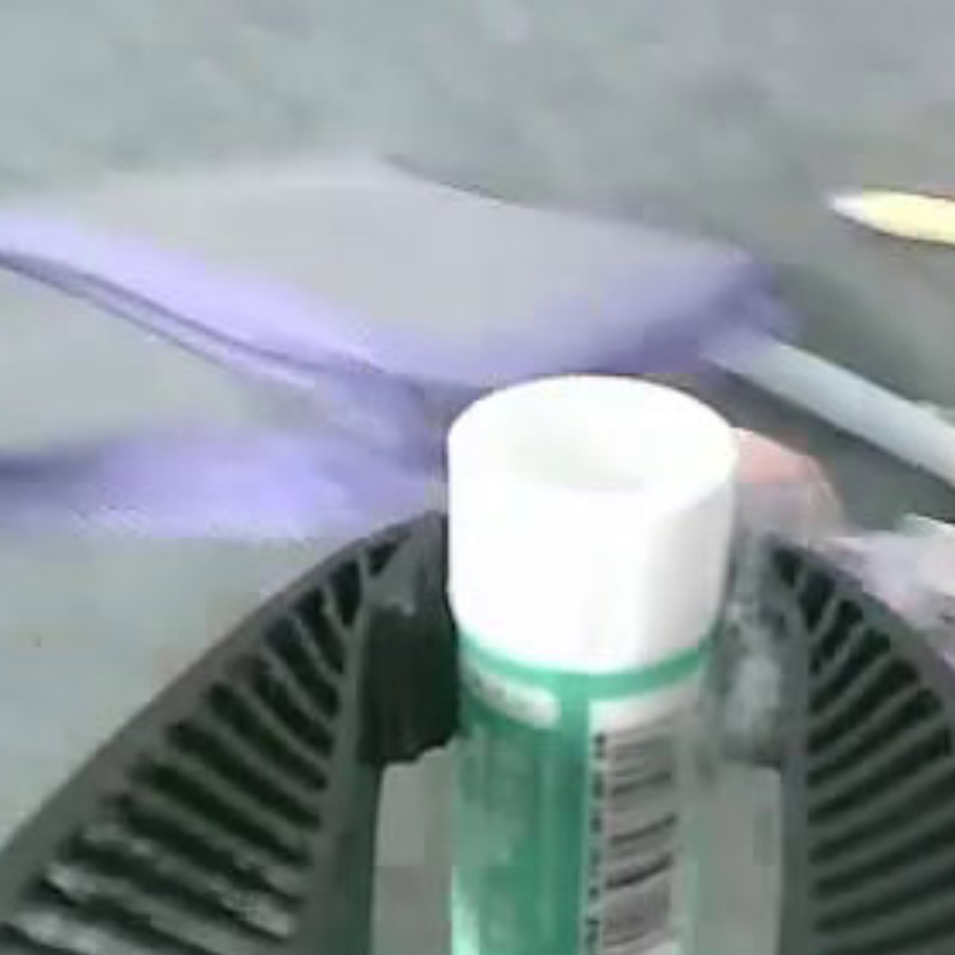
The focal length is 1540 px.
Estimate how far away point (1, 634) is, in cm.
40.1
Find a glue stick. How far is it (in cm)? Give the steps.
Location: (587, 480)
Endpoints: (458, 757), (698, 759)
Apparent size = √((698 − 458)² + (759 − 757)²) = 240 px
Actual size ≈ 1.9 cm
Distance from the camera = focal length × actual size / apparent size = 1540 × 1.9 / 240 = 12.2 cm
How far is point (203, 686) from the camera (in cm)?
10.5
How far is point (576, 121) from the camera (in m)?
0.44
